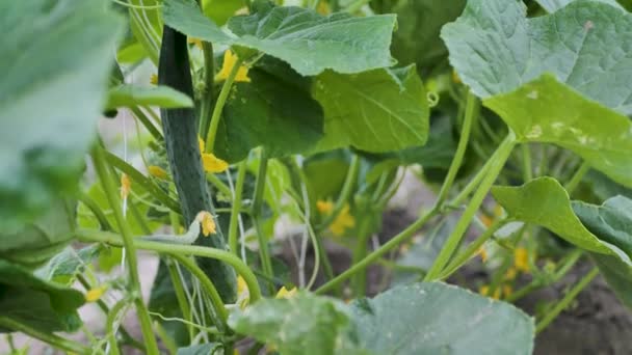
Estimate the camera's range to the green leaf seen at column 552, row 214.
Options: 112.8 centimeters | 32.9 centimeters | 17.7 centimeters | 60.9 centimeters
112.8 centimeters
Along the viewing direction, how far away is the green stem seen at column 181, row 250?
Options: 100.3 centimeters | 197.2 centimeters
100.3 centimeters
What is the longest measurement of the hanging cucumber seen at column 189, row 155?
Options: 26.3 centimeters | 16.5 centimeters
26.3 centimeters
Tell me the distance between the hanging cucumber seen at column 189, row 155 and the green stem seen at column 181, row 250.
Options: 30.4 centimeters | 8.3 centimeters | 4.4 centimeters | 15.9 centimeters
15.9 centimeters
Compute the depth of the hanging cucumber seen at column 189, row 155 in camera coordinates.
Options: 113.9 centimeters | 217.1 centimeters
113.9 centimeters
